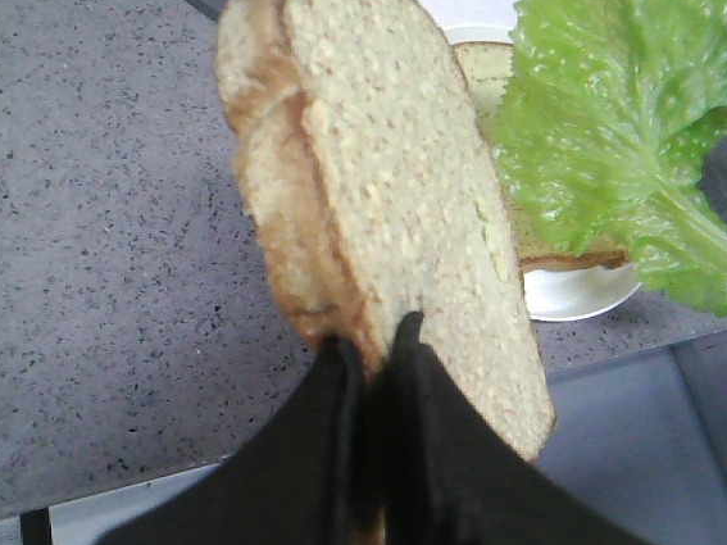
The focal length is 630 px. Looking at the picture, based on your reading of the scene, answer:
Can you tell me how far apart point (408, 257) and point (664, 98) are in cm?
18.2

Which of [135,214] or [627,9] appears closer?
[627,9]

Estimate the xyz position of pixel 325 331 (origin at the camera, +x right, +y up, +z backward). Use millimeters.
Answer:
(-7, -11, -117)

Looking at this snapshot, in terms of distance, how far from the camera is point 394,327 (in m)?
0.12

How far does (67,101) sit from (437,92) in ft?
0.70

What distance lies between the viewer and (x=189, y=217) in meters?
0.30

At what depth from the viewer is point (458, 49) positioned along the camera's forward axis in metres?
0.36

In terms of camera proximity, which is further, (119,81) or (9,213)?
(119,81)

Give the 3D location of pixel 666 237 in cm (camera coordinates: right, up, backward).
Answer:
(12.9, 1.5, -26.6)

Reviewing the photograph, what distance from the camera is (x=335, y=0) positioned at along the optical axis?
0.12 m

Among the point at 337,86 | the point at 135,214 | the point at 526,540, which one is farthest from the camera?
the point at 135,214

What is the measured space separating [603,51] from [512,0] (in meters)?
0.18

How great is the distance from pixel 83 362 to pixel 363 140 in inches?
7.50

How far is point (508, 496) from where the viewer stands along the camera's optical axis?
0.07m

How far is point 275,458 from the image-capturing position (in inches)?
3.09

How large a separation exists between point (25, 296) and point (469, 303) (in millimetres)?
197

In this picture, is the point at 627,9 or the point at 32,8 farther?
the point at 32,8

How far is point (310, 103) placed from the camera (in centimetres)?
11.1

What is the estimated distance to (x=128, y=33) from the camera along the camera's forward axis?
317 millimetres

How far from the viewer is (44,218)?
0.28 m

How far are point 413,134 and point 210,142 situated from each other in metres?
0.19

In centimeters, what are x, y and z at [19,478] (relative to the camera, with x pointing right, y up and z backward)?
(-12.8, -7.7, -24.4)

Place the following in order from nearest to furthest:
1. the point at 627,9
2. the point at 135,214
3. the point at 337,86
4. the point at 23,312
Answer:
the point at 337,86, the point at 627,9, the point at 23,312, the point at 135,214
